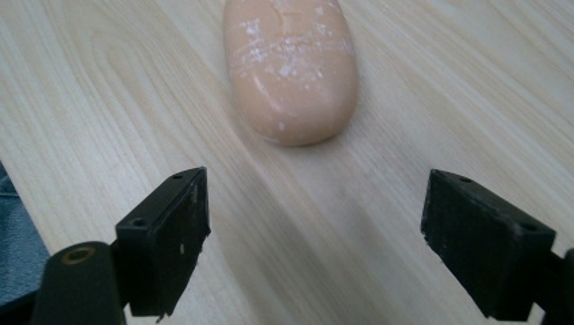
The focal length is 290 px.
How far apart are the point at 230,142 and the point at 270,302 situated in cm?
7.4

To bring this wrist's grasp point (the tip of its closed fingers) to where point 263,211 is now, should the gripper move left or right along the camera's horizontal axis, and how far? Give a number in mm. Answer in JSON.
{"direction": "left", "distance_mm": 19}

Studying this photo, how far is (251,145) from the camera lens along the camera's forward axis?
0.466 feet

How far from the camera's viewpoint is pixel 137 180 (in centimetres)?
13.8

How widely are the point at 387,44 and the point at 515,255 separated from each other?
12.2 cm

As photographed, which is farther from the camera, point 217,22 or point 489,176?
point 217,22

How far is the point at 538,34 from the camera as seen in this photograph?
153 millimetres

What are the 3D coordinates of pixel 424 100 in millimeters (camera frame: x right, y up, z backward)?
(69, 31, -146)

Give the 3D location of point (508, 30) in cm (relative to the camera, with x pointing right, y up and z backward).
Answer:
(11.7, 7.0, -15.4)

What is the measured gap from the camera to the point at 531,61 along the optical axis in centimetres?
14.9

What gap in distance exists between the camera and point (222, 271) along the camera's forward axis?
128 millimetres

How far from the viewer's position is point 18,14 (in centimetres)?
16.1

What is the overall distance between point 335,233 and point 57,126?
145mm

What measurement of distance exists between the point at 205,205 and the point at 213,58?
0.303ft

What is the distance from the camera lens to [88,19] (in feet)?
0.52

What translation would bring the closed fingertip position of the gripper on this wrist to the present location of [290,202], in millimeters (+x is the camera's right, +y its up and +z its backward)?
(-7, -10, -23)

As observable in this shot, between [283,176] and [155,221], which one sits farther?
[283,176]

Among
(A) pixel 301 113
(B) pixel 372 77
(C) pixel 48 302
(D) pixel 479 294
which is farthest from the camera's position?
(B) pixel 372 77

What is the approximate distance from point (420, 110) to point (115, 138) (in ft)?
0.49

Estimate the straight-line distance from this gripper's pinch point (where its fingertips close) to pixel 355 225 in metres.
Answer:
0.04

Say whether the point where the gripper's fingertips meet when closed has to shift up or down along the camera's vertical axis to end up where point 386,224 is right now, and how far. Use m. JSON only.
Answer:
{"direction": "down", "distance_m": 0.019}

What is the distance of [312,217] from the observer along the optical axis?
13.3 centimetres

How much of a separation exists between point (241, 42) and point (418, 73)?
0.296ft

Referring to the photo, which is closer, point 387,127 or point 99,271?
point 99,271

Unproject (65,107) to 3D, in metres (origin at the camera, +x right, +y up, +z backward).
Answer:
(-0.111, 0.028, -0.147)

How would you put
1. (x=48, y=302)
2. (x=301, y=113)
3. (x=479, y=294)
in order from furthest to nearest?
1. (x=301, y=113)
2. (x=479, y=294)
3. (x=48, y=302)

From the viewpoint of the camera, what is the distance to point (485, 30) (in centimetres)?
15.4
